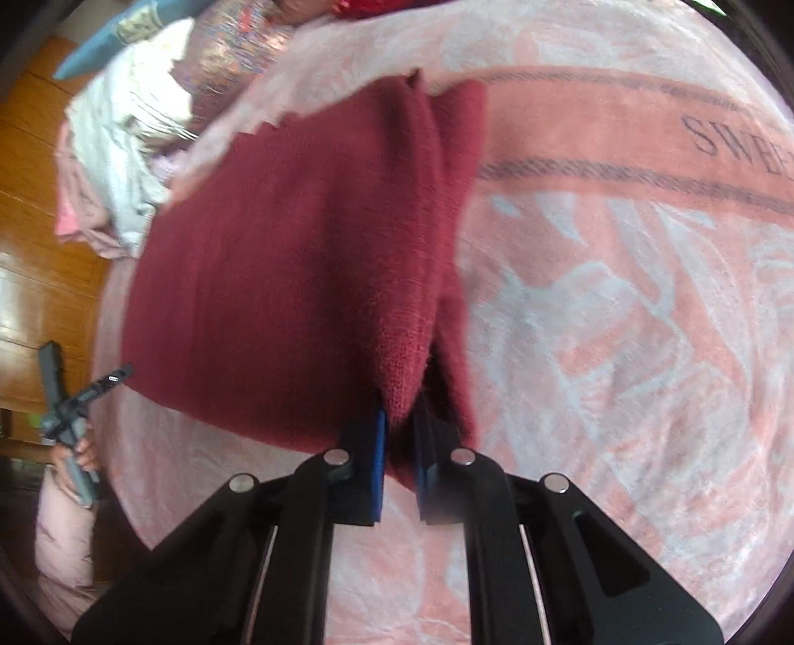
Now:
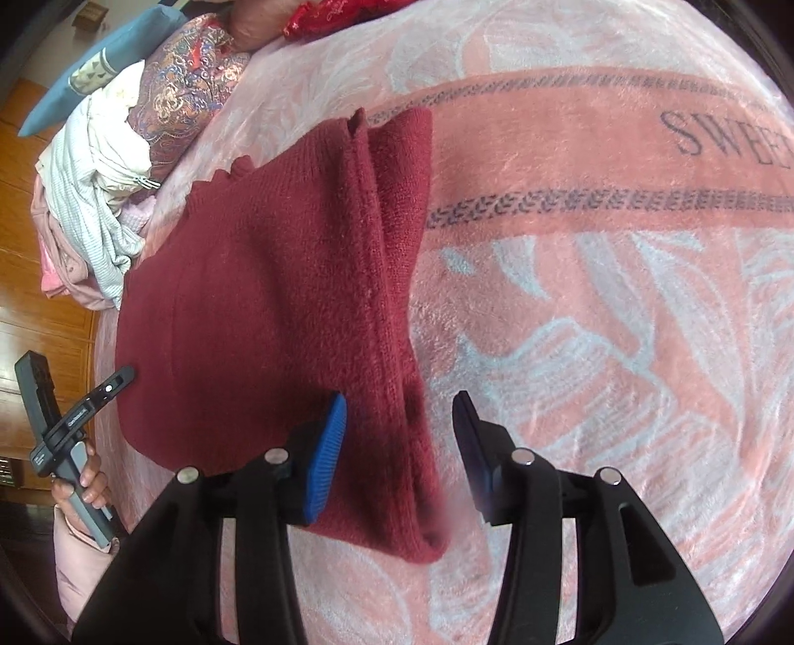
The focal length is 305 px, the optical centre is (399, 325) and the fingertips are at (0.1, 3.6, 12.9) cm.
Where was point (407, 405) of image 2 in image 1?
[452, 321]
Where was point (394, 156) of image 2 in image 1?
[452, 113]
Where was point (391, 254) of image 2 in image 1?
[447, 194]
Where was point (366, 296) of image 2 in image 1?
[422, 226]
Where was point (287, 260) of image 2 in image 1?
[336, 201]
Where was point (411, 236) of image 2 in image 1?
[465, 182]
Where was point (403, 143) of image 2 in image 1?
[460, 103]
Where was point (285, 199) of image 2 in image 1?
[338, 145]
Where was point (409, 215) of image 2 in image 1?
[464, 163]
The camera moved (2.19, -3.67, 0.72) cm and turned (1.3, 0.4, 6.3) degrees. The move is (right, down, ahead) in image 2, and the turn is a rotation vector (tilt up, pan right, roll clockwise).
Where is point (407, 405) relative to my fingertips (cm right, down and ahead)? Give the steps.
Match in image 1: (452, 321)
Lens distortion: small
Without the rotation = (452, 321) rotated by (-1.3, -0.4, -6.3) degrees = (449, 322)
Parallax in y = 322 - 405 = -83 px
Pixels from centre = 322 - 325 = -3 px
Depth = (focal length * move down - pixels from centre * move ahead) / parallax = (305 * (-3.67) - (-3) * 0.72) / (-83) = (-1119.35 - (-2.16)) / (-83) = -1117.19 / (-83) = 13.5 cm
Right of the camera ~ 0.4 cm
Down from the camera ~ 3.7 cm
Offset = (right, down, depth) - fingertips = (0.4, 3.7, 13.5) - (0.1, 3.6, 12.9) = (0.3, 0.1, 0.6) cm
Between the fingers? maybe
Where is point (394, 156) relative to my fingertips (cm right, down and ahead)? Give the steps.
Match in image 1: (452, 113)
Lens distortion: too large to triangulate
Depth ~ 14.7 cm
Right of the camera ~ -0.3 cm
Down from the camera ~ -9.1 cm
Offset = (right, down, depth) - fingertips = (-0.3, -9.1, 14.7) - (0.1, 3.6, 12.9) = (-0.4, -12.7, 1.8) cm
Between the fingers? no
